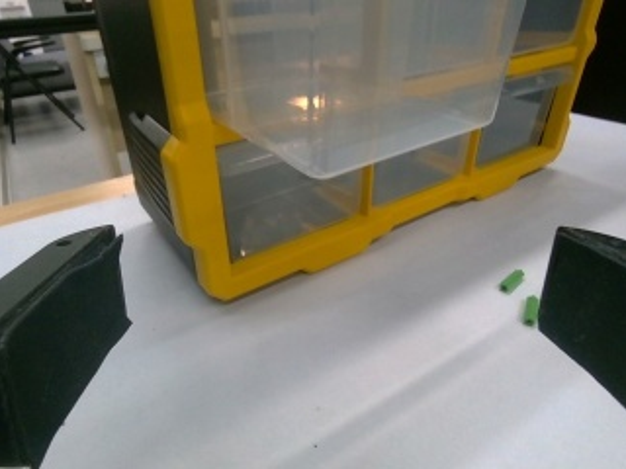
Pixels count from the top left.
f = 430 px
How far from the camera would you say the cabinet seen at <194, 186> is, in cm? Number only.
Answer:
22
Could you check if the point at <552, 172> is closer to the camera than 65 centimetres?
Answer:
yes
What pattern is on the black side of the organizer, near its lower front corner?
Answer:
It has a row of parallel ridges.
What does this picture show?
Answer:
A yellow and black organizer with clear drawers, one of them pulled out, stands on a white surface near two small green pieces, with dark gripper fingers at the sides.
Camera-to-pulled-out drawer seen at <351, 81> range, in cm? Number only.
Answer:
17
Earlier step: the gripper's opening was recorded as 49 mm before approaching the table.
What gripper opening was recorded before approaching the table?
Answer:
The recorded gripper opening was 49 mm.
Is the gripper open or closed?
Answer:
It is open.
